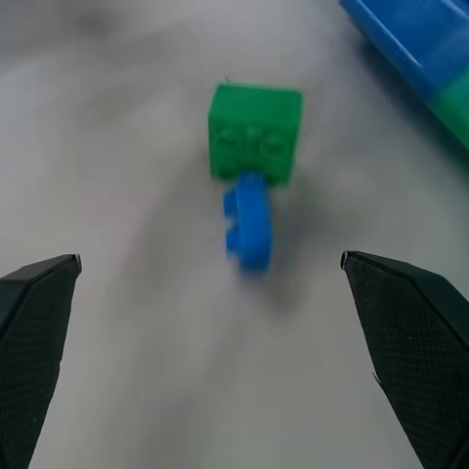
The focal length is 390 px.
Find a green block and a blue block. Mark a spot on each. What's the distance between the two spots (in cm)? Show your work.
Green block: pixel (253, 119), depth ≈ 14.1 cm
Blue block: pixel (246, 202), depth ≈ 14.1 cm
Gap across the image ≈ 3.0 cm
Depth gap = 14.1 − 14.1 = 0.0 cm
Total distance = √(gap across the image² + depth gap²) = √(3.0² + 0.0²) = 3.0 cm
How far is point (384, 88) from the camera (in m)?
0.189
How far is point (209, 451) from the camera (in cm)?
11.2
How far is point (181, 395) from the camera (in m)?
0.121
